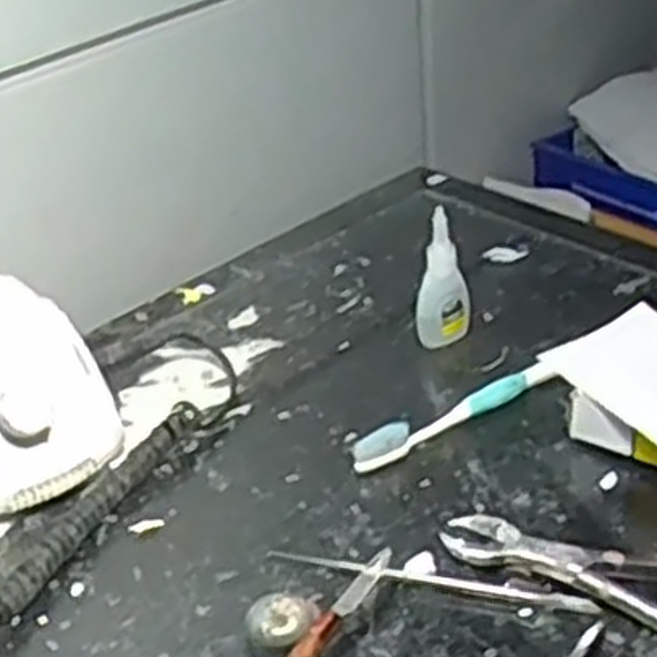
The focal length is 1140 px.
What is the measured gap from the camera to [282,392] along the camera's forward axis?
664 millimetres

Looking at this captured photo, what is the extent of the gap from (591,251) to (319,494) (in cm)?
29.3

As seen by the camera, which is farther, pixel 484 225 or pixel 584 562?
pixel 484 225

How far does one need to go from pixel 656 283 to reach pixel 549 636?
304 mm

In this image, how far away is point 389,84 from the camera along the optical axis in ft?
2.96

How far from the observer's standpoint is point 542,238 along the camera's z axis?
78.6 centimetres

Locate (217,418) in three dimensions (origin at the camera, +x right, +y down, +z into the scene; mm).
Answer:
(-63, 51, 647)

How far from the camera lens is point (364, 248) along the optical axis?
2.601 ft

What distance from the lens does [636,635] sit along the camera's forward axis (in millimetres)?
487

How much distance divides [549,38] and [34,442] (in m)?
0.68

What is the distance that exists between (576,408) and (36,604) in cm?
28.7

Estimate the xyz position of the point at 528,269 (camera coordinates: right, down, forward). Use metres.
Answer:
(0.132, -0.039, 0.753)

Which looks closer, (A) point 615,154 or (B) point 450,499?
(B) point 450,499

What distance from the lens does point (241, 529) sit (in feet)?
1.85

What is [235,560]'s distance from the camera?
0.55m

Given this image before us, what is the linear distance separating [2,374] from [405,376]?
0.24 m

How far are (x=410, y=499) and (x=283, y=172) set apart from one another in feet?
1.22

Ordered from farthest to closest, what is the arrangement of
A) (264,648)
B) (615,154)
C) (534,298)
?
(615,154) > (534,298) > (264,648)

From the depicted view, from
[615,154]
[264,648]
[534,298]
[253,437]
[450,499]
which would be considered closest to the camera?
[264,648]

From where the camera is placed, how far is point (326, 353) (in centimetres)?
69.9

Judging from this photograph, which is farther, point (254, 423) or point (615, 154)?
point (615, 154)

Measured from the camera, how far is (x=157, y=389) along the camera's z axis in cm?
67.8

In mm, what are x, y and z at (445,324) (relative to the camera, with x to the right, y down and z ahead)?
(70, -2, 681)
